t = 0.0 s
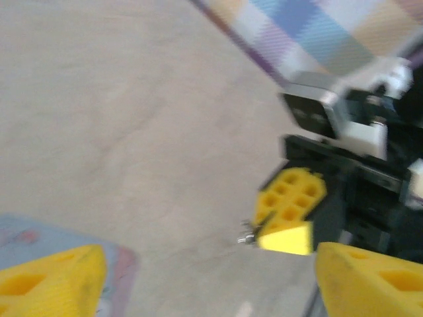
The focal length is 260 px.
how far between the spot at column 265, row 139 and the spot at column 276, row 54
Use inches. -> They're about 12.0 inches apart.
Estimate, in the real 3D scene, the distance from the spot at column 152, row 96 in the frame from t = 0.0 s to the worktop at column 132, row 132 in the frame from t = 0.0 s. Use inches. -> About 3.7 inches.
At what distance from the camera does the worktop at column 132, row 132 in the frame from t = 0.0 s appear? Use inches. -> 15.8 inches, roughly.
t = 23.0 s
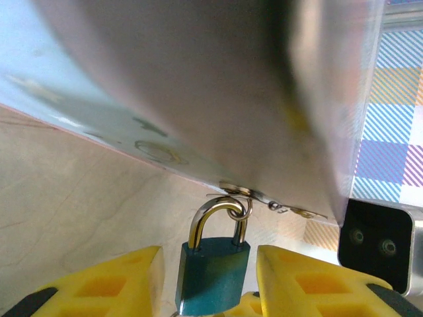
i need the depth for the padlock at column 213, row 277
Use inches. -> Depth: 3.4 inches.
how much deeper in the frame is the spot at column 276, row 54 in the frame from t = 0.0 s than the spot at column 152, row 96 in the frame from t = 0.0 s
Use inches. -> Approximately 9.3 inches.
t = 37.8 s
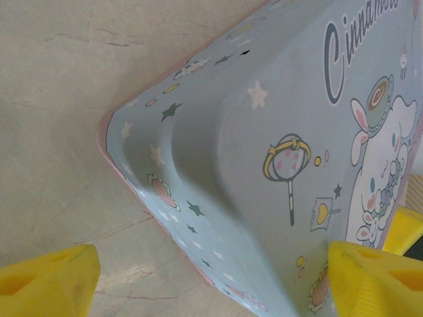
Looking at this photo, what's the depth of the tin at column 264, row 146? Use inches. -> 2.5 inches.
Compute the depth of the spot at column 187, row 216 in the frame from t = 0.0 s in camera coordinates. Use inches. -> Roughly 14.4 inches.
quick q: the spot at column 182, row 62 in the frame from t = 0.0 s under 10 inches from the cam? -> no
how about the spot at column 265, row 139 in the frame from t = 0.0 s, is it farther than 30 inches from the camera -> no
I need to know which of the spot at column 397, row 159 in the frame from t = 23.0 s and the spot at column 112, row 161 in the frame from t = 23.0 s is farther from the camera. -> It's the spot at column 397, row 159 in the frame from t = 23.0 s.
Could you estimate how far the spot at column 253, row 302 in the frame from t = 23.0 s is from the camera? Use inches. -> Looks like 4.7 inches.
